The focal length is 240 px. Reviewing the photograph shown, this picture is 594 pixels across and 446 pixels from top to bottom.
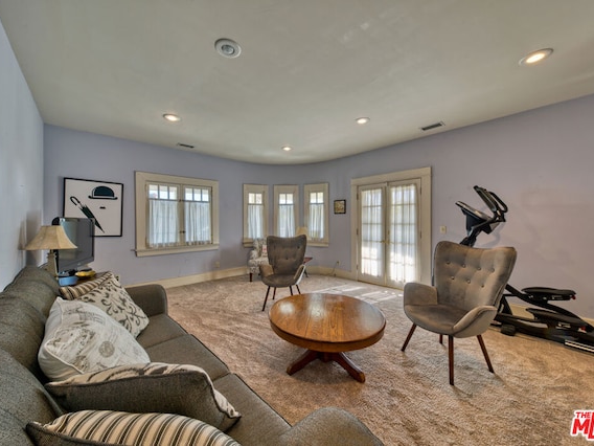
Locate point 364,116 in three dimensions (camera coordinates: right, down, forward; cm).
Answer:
(83, -133, 306)

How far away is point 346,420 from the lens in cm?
82

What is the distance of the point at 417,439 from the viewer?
4.59 ft

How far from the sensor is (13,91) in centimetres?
176

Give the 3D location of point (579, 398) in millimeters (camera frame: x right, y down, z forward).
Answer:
(1930, 1201, 1747)

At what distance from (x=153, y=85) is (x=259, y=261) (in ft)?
11.0

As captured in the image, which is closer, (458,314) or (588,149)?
(458,314)

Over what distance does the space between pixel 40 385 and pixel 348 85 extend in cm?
277

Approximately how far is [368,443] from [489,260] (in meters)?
2.05

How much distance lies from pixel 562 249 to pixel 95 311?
4354 millimetres

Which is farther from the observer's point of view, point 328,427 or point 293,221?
point 293,221

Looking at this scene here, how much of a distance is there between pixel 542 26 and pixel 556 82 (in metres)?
1.07

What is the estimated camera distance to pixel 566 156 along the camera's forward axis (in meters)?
2.84

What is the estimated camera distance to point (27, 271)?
1.49 meters

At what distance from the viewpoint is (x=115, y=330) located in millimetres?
1074

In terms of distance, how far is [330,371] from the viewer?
6.42 feet

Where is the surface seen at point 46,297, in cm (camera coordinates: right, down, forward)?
(-139, 41, 127)

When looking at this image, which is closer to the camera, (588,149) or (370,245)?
(588,149)

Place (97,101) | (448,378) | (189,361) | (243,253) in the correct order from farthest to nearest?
1. (243,253)
2. (97,101)
3. (448,378)
4. (189,361)

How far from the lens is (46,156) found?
3.12 meters

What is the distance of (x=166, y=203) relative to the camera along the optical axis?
4.20 meters

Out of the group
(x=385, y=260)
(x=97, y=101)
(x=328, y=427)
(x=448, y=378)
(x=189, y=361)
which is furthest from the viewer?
(x=385, y=260)

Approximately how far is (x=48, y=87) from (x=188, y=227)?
265 cm
